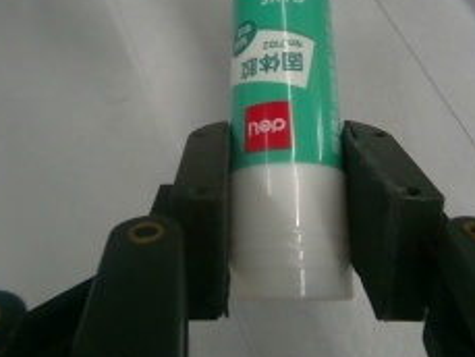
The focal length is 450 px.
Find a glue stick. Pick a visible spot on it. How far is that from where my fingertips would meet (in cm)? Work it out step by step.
Where the fingertips would meet: pixel (281, 160), depth ≈ 11.2 cm
Glue stick: pixel (291, 264), depth ≈ 7.2 cm
Ahead = object depth - fingertip depth = 7.2 - 11.2 = -4.0 cm
Right of the fingertips ≈ -0.2 cm
Down from the fingertips ≈ 1.4 cm
Distance = sqrt(ahead^2 + right^2 + down^2) = sqrt((-4.0)^2 + (-0.2)^2 + 1.4^2) = 4.2 cm
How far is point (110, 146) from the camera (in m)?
0.152
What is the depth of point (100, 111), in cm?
15.7
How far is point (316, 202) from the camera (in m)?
0.076
